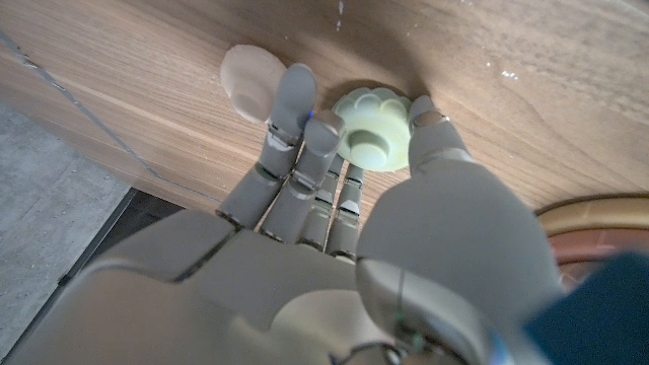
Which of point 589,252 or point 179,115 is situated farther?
point 179,115

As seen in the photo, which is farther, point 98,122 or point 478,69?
point 98,122

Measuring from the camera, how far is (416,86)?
0.125m

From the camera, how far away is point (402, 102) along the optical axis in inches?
4.91

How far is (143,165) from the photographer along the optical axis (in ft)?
1.457

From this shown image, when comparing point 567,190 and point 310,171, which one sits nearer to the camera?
point 310,171

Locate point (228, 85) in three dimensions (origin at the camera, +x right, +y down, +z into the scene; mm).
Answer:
(-63, -61, 143)

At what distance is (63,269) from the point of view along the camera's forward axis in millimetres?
602

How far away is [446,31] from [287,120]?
3.10 inches

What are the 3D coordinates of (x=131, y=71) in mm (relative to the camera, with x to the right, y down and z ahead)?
(-171, -96, 197)

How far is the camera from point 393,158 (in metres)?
0.144

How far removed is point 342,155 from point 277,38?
74 millimetres

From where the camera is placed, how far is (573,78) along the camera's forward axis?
0.099 meters

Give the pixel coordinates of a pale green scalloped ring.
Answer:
(372, 129)

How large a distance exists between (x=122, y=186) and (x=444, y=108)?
2.896ft

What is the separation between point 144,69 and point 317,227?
0.643 feet

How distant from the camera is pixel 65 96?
0.287 m

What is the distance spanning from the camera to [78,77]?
23.5 cm
